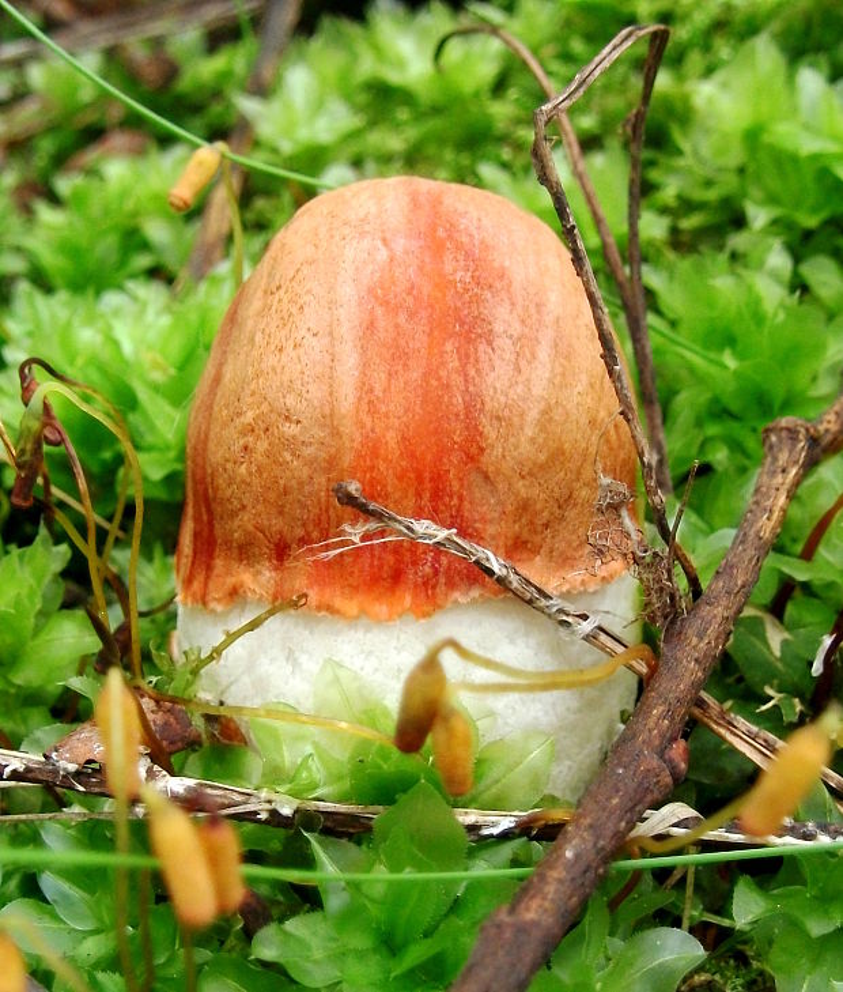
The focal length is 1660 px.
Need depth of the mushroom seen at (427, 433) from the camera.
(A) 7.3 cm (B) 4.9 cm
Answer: (A) 7.3 cm
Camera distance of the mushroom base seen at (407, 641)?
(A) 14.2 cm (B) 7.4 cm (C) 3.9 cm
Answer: (B) 7.4 cm
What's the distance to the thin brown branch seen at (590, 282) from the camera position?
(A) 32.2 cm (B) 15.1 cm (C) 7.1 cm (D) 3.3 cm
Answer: (C) 7.1 cm
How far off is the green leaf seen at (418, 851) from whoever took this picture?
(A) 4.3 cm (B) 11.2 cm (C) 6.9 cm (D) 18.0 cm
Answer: (C) 6.9 cm
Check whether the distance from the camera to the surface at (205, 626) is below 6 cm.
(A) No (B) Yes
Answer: (A) No
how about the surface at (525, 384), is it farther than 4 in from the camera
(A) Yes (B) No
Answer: (B) No
